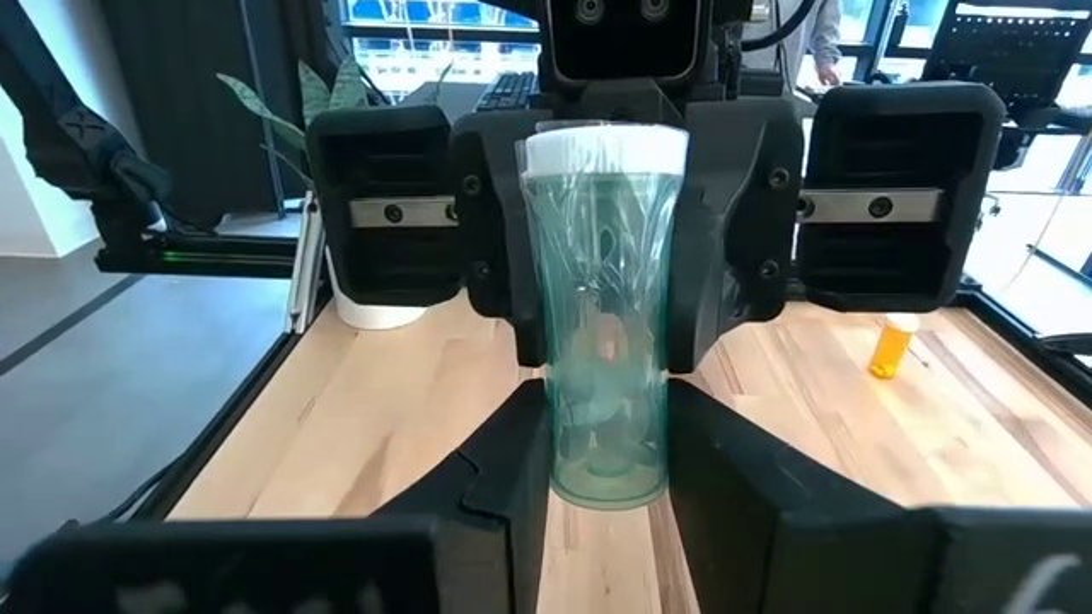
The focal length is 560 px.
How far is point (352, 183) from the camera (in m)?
0.167
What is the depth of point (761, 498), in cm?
6.3
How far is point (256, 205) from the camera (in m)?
2.746
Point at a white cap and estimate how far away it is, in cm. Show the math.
Position in the image: (616, 147)
Endpoints: (526, 151), (686, 149)
Span in the image = sqrt((686 - 526)^2 + (151 - 149)^2) = 160 px
Actual span ≈ 2.7 cm
Distance = focal length * actual span / span in the image = 560 * 2.7 / 160 = 9.4 cm
